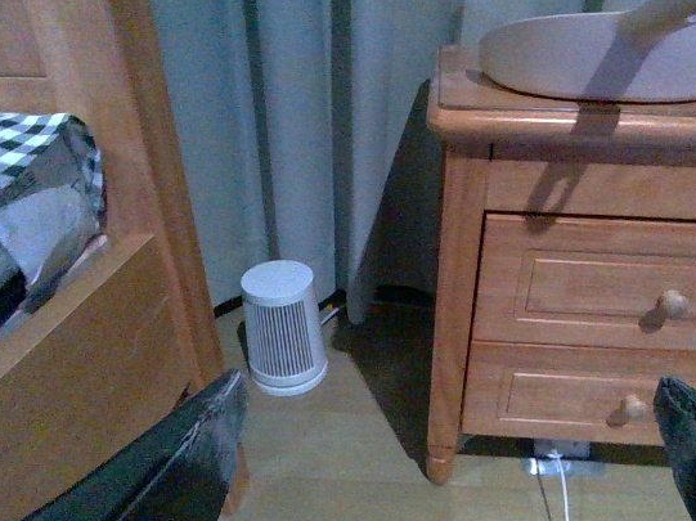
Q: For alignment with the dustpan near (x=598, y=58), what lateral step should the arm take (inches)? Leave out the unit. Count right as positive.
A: 5.4
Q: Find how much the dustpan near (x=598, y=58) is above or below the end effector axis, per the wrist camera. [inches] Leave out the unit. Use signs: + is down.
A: -0.9
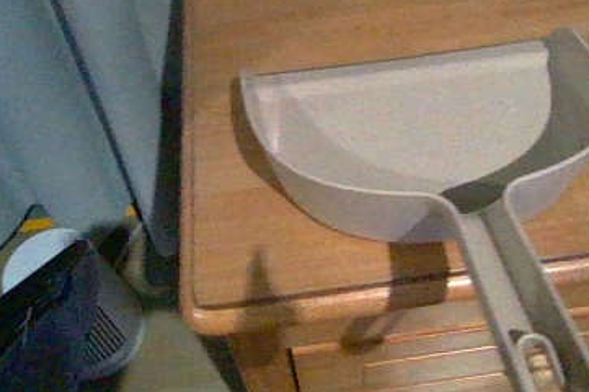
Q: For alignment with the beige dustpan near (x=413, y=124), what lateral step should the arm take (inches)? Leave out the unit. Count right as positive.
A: 2.7
